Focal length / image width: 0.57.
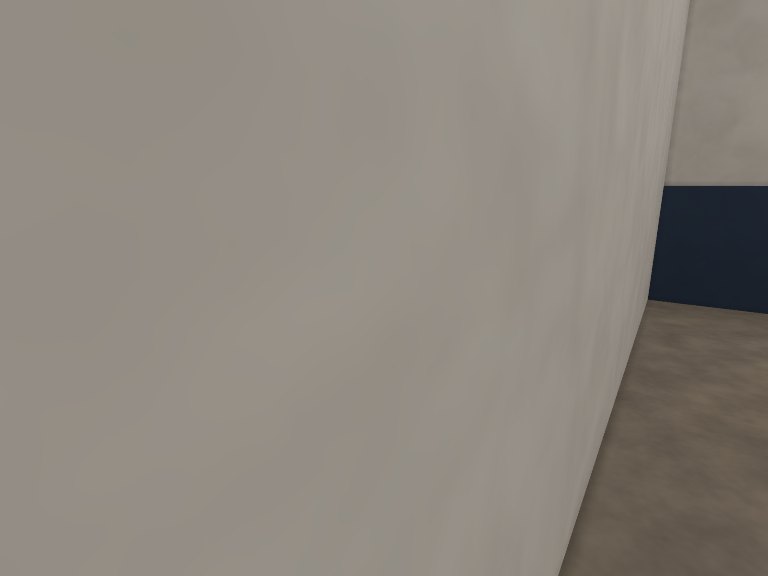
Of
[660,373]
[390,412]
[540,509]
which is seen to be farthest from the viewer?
[660,373]

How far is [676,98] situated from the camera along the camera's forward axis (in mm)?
4635

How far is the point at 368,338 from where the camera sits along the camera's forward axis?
26.2cm

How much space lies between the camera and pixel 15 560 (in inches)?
4.88

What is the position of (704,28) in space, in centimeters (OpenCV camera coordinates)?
(319.1, -258.4, 443.6)

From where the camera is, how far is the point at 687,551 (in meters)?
1.282

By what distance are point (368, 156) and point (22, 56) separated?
15.3cm

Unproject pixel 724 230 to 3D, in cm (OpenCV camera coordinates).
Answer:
(347.4, -58.7, 454.6)

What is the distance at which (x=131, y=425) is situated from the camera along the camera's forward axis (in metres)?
0.147

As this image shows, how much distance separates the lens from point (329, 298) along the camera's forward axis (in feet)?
0.743

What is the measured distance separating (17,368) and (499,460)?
1.706ft

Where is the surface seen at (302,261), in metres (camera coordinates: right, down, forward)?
(-0.038, -0.012, 0.206)

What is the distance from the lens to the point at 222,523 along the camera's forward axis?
0.608ft

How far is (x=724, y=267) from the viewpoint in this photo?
180.60 inches

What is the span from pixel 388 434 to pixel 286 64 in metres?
0.225

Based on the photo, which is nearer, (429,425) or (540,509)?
(429,425)

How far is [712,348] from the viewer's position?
3.245 m

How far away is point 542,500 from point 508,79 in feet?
2.459

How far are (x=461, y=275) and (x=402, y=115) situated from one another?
0.491 ft

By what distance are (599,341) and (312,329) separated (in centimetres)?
130.2

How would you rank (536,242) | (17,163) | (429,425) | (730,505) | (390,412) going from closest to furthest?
(17,163), (390,412), (429,425), (536,242), (730,505)

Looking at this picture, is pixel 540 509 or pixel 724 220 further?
pixel 724 220

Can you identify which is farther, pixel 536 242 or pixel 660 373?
pixel 660 373
